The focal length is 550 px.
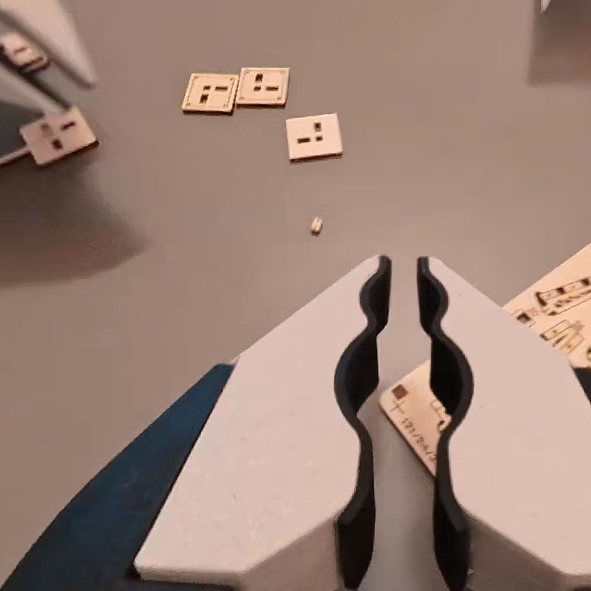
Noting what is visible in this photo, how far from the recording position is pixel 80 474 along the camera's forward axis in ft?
0.636

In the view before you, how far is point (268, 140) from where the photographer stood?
25.0 cm

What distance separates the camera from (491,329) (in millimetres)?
98

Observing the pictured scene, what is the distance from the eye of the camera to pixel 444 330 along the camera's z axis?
0.326 ft

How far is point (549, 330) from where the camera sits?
185 millimetres

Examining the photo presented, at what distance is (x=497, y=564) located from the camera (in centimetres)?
6.4

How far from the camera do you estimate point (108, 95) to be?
0.276 metres

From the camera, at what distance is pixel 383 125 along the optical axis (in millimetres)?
245
